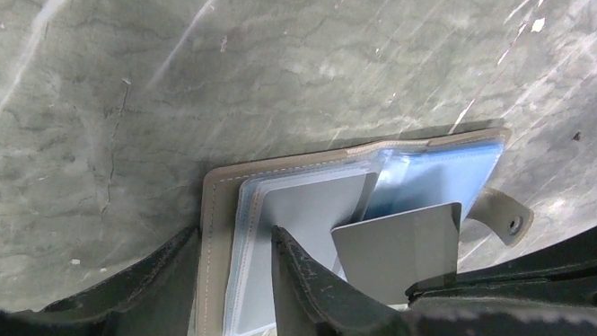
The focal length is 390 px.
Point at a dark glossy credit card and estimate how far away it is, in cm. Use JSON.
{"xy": [398, 249], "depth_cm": 18.3}
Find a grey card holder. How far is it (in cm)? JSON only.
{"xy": [215, 230], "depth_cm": 15.0}
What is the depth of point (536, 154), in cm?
22.9
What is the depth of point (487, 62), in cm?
16.3
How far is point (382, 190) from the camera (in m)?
0.17
